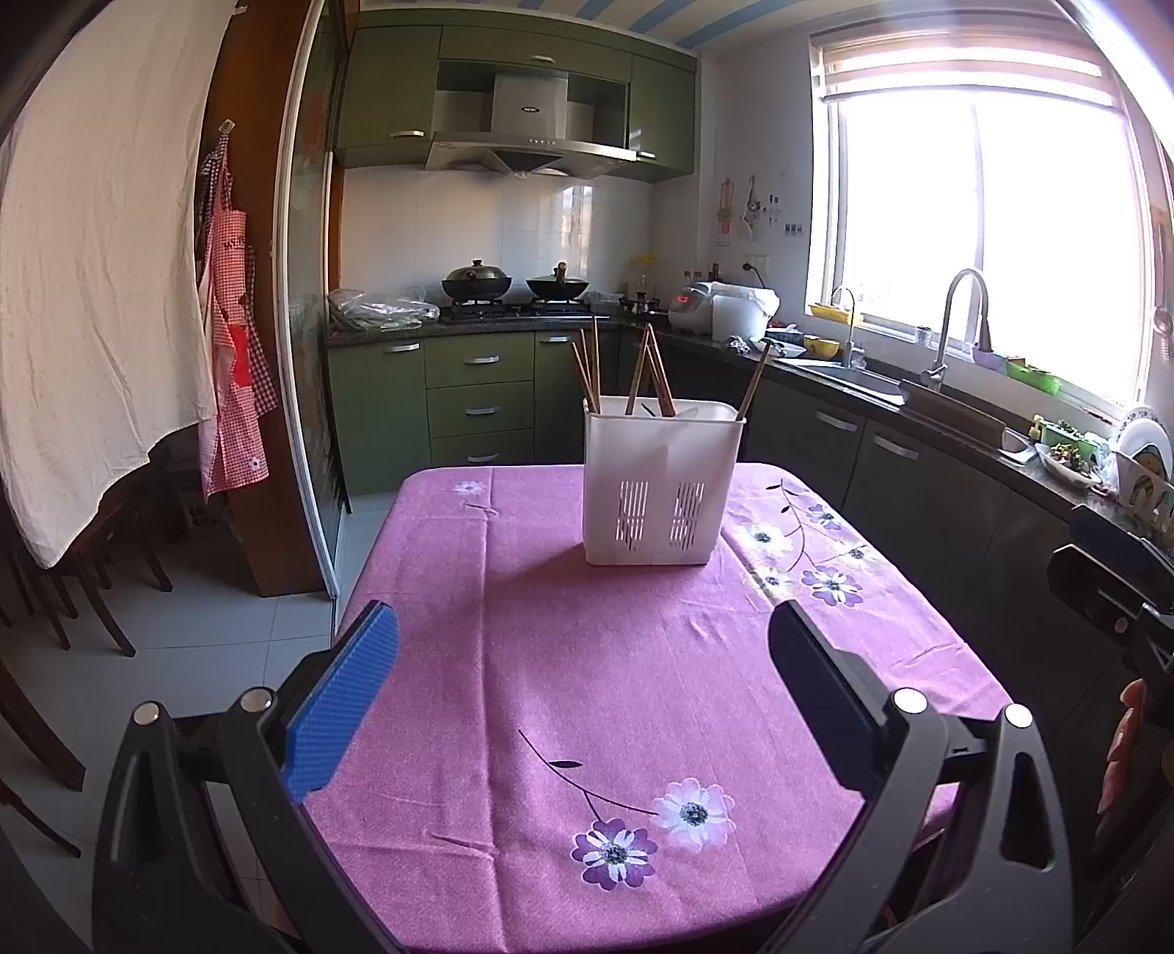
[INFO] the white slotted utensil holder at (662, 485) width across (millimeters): 137
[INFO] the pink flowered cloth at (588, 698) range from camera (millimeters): 302
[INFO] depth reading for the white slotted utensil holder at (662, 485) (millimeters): 410
